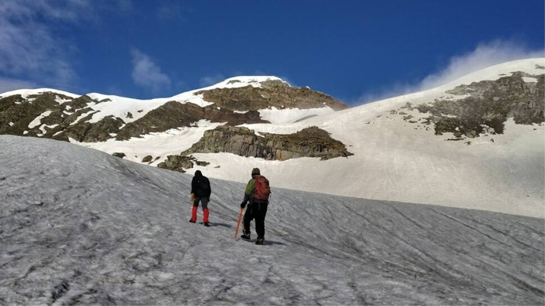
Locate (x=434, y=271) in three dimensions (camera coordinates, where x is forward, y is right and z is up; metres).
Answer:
(15.28, 6.61, -4.85)

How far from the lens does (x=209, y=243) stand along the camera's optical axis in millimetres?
10469

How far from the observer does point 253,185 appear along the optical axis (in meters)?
11.3

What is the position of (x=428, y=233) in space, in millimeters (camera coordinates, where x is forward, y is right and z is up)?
(22281, 9302, -4793)

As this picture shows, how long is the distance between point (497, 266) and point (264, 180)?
1399 cm

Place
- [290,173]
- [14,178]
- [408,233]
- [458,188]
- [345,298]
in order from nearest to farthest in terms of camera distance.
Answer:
[345,298] → [14,178] → [408,233] → [458,188] → [290,173]

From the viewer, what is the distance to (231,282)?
24.8 ft

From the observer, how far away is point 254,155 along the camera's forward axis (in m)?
78.6

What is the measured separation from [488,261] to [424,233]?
376 centimetres

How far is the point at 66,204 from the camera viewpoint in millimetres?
11789

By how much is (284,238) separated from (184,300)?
8.23 metres

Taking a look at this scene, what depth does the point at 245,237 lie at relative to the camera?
11.6 meters

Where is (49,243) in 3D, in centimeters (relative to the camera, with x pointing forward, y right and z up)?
(859, -514, -209)

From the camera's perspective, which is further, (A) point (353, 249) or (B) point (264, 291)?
(A) point (353, 249)

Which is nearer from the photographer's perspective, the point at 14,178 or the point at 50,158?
the point at 14,178

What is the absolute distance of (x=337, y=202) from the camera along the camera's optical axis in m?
26.2

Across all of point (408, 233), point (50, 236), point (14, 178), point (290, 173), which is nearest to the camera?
point (50, 236)

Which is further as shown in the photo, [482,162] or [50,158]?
[482,162]

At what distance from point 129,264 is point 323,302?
4.18 m

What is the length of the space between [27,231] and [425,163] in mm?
67742

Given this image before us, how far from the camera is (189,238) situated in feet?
35.3

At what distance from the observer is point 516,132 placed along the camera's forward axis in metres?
78.2

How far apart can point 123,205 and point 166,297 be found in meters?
7.18
